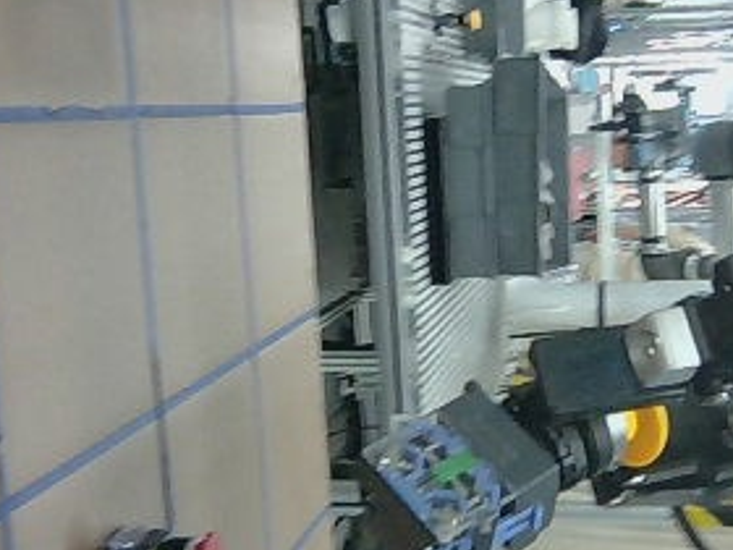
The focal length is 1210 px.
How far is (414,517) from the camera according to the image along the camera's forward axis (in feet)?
1.218

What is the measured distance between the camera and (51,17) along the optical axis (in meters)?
0.587

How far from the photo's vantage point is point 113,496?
25.13 inches

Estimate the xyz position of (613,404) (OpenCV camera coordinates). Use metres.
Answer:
(0.078, 0.041, 0.378)

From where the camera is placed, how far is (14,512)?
1.845 ft

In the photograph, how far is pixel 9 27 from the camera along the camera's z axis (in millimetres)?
559

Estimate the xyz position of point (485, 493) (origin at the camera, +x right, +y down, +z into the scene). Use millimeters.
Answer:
(37, 68, 374)

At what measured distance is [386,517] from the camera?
1.262ft

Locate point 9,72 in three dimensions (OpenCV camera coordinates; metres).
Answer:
(-0.161, -0.092, 0.559)

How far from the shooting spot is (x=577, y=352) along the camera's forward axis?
15.47 inches

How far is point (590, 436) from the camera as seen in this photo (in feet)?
1.269

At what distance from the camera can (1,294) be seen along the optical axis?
553 mm
